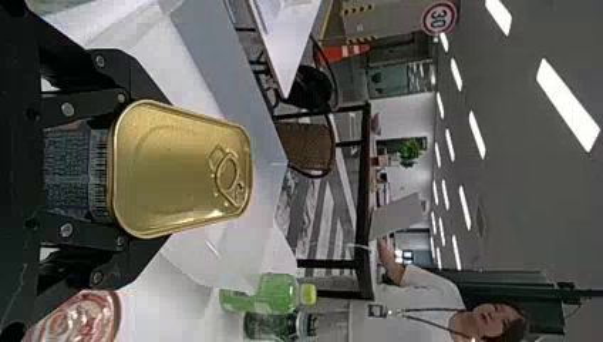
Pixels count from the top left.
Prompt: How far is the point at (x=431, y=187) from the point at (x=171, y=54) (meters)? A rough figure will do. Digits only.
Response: 8.47

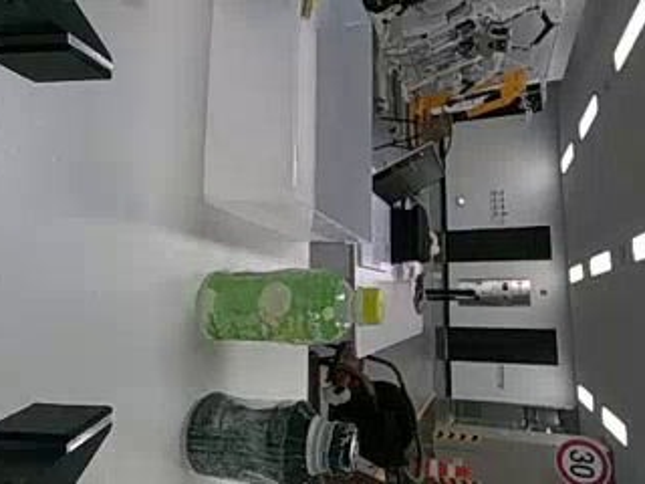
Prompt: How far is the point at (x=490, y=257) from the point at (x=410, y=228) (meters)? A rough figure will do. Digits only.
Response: 6.23

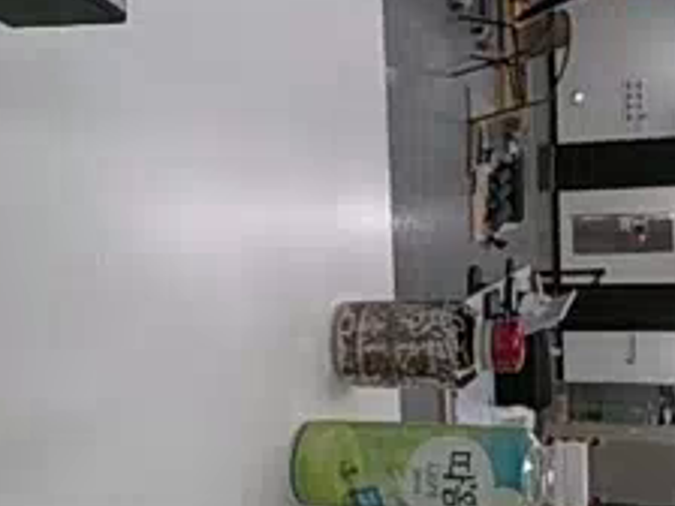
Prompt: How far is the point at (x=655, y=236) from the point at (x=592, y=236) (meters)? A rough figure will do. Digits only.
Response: 0.82

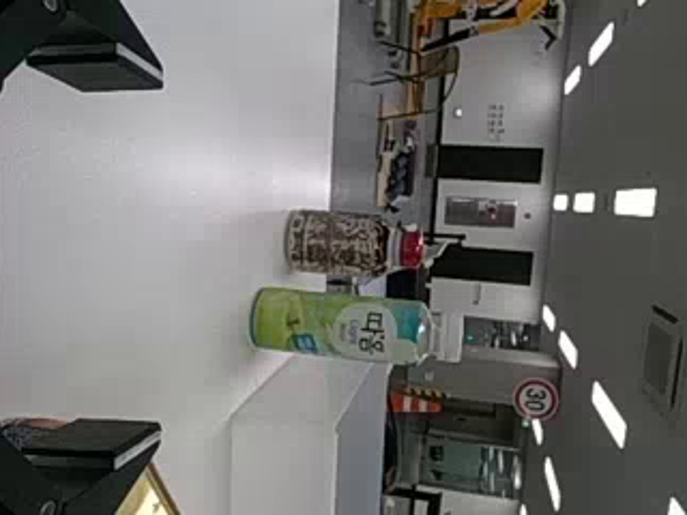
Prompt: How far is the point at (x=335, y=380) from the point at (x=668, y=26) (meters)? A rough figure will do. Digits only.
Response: 5.49

